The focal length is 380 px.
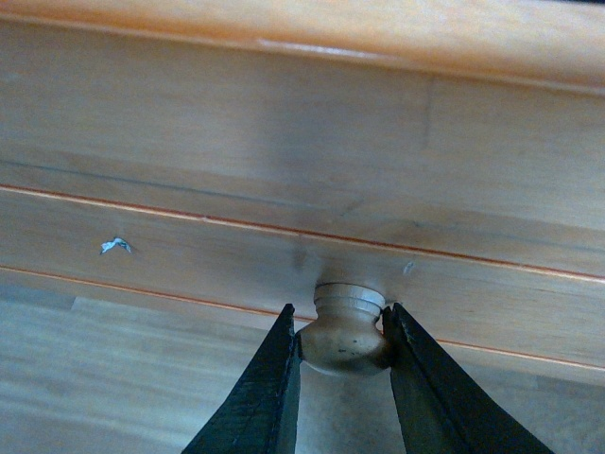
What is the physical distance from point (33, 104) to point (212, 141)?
30 mm

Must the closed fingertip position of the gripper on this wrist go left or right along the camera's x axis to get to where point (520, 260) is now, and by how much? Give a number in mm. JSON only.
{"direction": "right", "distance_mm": 33}

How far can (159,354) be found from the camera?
405mm

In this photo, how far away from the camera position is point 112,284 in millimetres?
132

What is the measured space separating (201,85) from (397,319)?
0.207 ft

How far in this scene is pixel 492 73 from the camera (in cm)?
4.5

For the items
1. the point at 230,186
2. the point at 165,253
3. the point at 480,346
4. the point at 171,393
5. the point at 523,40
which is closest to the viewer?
the point at 523,40

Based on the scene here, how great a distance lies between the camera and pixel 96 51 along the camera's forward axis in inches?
1.99

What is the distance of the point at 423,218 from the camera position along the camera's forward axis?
6.4 centimetres

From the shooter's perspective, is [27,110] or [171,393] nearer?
[27,110]

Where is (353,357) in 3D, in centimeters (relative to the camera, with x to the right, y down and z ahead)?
(1.1, 2.8, 8.3)

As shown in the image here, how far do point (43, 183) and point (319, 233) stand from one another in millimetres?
56

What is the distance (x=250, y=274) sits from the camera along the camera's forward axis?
0.316 ft

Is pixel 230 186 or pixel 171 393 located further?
pixel 171 393

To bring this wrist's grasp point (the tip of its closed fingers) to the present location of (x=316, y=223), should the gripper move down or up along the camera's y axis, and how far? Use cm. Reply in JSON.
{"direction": "up", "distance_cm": 2.4}

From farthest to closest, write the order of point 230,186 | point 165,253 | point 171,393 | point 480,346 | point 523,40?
point 171,393 > point 480,346 > point 165,253 > point 230,186 > point 523,40

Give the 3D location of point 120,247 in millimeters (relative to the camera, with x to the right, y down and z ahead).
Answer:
(-46, 4, 95)

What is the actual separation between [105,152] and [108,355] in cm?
40.6

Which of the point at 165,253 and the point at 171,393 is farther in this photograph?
the point at 171,393

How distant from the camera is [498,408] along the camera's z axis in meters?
0.065

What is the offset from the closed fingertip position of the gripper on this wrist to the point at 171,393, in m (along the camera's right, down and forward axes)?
(-0.146, 0.148, 0.292)

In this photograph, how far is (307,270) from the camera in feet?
0.295

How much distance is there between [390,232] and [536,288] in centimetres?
3.6

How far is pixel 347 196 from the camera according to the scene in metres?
0.063

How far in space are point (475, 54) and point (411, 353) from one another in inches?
2.20

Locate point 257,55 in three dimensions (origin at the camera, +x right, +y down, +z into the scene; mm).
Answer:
(-6, -22, 47)

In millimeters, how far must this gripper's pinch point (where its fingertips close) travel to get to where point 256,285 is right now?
22
